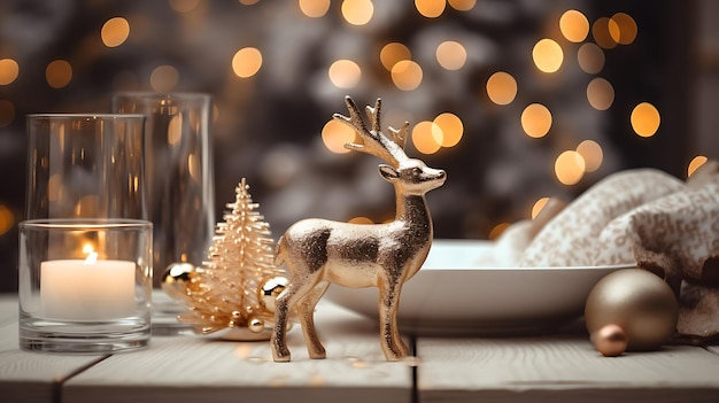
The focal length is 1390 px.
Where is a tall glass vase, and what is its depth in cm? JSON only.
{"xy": [176, 172], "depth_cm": 105.1}
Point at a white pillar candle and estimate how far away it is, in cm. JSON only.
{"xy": [87, 289], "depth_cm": 93.0}
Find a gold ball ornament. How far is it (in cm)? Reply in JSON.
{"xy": [633, 309], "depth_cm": 93.2}
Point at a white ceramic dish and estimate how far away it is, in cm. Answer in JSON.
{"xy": [481, 295], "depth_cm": 96.7}
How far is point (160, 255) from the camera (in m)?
1.045
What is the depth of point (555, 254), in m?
1.071
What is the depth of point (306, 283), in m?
0.901
